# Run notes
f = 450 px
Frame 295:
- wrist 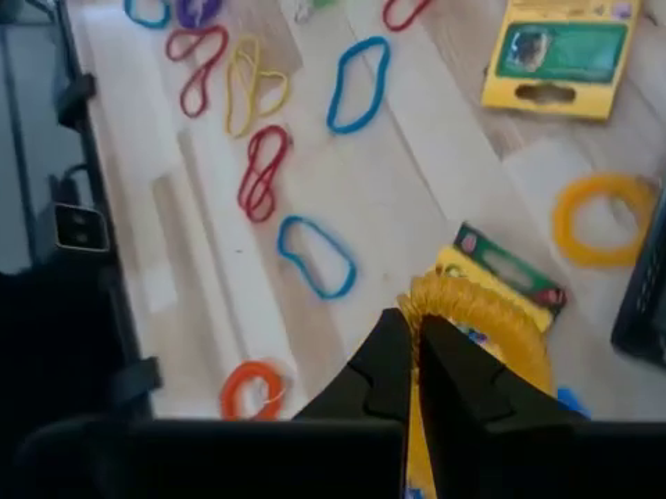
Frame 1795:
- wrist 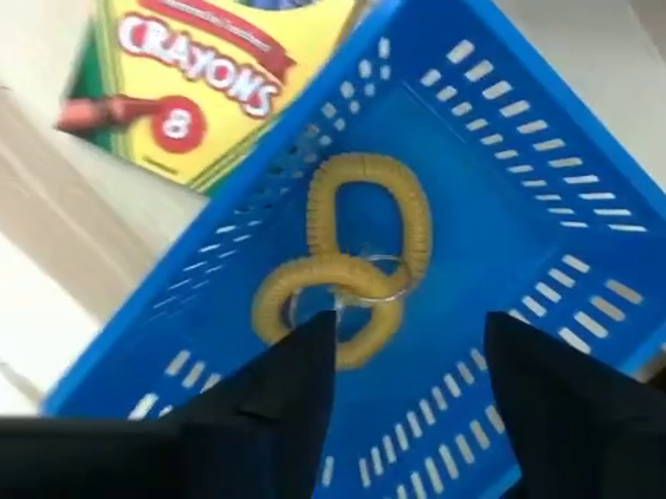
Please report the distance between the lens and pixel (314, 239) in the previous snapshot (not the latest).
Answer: about 31.6 cm
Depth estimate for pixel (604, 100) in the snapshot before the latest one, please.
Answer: about 22.5 cm
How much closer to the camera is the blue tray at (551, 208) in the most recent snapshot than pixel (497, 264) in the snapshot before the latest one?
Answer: 9.7 cm
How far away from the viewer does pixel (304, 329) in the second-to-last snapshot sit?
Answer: about 30.8 cm
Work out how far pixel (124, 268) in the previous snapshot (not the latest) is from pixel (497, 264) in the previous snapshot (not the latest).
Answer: about 32.1 cm
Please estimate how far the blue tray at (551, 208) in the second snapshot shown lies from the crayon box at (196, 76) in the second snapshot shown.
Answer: about 12.6 cm
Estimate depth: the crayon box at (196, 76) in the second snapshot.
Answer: about 14.6 cm
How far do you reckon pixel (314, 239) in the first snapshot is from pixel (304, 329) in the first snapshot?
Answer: about 6.2 cm
